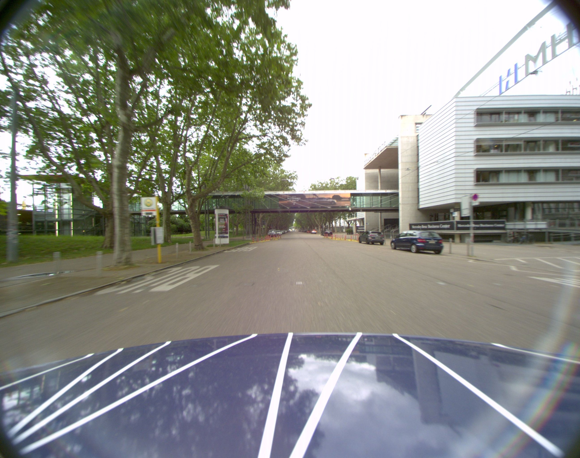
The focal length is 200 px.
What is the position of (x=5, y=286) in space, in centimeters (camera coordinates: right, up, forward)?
(-935, -181, 667)

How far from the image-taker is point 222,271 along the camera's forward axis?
27.8 ft

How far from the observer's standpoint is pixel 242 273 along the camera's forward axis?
311 inches

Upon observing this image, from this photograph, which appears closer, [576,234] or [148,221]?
[576,234]

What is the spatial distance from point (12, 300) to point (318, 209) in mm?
31080

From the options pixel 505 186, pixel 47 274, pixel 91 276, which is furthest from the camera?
pixel 505 186

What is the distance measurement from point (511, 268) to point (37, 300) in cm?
1680

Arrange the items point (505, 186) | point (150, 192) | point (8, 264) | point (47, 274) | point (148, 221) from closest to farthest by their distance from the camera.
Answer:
1. point (47, 274)
2. point (8, 264)
3. point (505, 186)
4. point (150, 192)
5. point (148, 221)

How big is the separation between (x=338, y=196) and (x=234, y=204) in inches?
662

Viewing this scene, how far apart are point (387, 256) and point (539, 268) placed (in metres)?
6.07

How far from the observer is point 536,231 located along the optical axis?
61.2 ft

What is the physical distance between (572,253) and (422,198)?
14.0 metres

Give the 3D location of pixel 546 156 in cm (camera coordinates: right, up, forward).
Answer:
(2515, 734, 2009)

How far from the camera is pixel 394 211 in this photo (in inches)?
1418

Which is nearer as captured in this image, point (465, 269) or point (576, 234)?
point (465, 269)

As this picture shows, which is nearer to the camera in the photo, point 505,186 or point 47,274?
point 47,274

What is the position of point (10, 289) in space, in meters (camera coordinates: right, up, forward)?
(-8.81, -1.82, 6.39)

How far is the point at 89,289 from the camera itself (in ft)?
20.8

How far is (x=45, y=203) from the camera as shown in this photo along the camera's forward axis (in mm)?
14941

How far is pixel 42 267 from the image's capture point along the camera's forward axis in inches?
385

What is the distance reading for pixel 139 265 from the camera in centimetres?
1063

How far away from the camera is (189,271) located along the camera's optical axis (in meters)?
8.93

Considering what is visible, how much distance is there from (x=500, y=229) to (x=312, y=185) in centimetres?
6323
